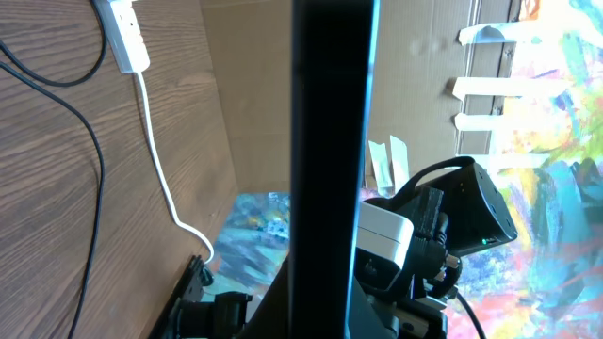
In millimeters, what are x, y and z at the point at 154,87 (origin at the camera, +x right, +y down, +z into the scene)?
(-285, -160, 584)

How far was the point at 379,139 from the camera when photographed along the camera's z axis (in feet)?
3.23

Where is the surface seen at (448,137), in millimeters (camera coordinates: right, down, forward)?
(467, -106, 971)

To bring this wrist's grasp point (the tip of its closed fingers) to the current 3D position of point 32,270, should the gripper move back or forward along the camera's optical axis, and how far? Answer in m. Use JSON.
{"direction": "forward", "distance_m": 0.233}

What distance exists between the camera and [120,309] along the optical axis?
45.5cm

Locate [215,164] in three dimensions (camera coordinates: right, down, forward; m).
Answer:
(-0.249, -0.017, 0.876)

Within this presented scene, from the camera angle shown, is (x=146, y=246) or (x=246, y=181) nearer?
(x=146, y=246)

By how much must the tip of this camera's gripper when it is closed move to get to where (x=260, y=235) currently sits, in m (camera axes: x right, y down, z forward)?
(-0.160, 0.218, 1.082)

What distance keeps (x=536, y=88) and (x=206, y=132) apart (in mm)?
965

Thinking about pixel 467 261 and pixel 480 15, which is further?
pixel 467 261

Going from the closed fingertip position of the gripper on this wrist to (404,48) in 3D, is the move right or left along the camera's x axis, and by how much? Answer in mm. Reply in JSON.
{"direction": "right", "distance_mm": 291}

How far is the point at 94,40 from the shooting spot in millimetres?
437

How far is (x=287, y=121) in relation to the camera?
3.182 ft

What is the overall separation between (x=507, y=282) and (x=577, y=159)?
533 millimetres

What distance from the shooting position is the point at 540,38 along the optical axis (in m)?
0.84

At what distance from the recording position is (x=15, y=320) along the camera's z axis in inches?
12.15

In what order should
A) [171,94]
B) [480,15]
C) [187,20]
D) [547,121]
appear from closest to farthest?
1. [171,94]
2. [187,20]
3. [480,15]
4. [547,121]

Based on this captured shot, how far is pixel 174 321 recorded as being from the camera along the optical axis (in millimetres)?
552

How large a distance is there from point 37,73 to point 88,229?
19.9 cm

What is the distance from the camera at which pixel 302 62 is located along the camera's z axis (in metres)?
0.04

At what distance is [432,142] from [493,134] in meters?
0.19

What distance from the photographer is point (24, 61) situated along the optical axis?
0.33 meters

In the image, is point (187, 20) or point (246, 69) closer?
point (187, 20)

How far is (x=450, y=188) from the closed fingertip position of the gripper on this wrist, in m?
0.17

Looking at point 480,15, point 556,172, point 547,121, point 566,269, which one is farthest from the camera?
point 566,269

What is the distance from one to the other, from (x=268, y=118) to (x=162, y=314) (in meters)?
0.61

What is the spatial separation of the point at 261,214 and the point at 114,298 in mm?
702
